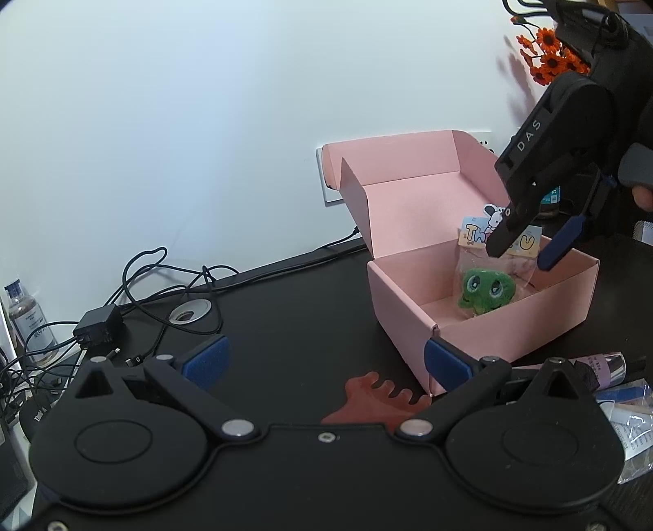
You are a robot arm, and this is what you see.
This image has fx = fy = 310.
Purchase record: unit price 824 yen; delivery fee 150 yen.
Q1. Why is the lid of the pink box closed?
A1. The lid of the pink box is not closed; it is standing open.

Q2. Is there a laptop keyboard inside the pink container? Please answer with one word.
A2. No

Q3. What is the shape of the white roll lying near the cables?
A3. Round, like a ring

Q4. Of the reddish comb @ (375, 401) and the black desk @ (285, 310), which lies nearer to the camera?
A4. reddish comb

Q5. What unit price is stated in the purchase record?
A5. The stated unit price is 824 yen.

